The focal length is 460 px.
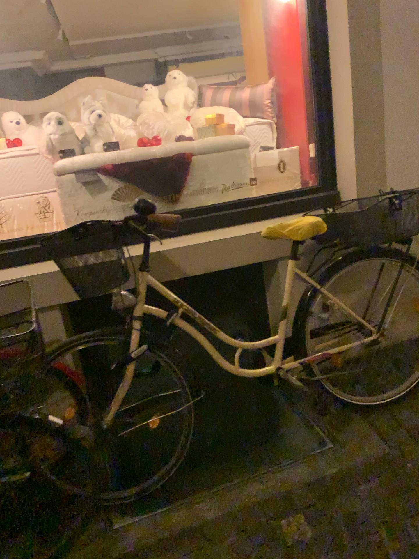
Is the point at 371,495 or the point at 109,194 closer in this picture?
the point at 371,495

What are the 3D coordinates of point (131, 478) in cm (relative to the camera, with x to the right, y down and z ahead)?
(-34, 89, 202)

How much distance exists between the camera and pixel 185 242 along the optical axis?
6.78 feet

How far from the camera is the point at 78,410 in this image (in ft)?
6.78

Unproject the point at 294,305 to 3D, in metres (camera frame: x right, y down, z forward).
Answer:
(0.36, 0.13, 1.91)

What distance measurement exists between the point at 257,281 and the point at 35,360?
4.07 feet

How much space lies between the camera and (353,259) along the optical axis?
2.01m

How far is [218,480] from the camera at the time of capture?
6.08 feet

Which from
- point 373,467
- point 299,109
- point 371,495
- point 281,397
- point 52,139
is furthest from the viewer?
point 299,109

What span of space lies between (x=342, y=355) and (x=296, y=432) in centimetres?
39

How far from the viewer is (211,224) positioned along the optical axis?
225 cm

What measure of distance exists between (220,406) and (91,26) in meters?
1.83

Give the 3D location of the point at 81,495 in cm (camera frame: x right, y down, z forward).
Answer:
(-51, 89, 187)

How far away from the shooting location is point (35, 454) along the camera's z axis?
1487 mm

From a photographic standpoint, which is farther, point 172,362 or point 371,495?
point 172,362

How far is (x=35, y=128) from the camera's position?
208cm

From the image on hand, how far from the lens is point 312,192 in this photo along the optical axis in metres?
2.41

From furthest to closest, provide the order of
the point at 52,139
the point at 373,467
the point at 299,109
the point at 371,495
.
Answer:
1. the point at 299,109
2. the point at 52,139
3. the point at 373,467
4. the point at 371,495

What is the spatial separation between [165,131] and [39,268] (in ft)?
2.97

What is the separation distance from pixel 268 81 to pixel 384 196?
0.95 metres

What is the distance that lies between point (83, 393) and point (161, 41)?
1590 millimetres

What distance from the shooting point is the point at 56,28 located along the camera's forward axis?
2.00 metres

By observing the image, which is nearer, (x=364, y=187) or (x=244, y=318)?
(x=364, y=187)
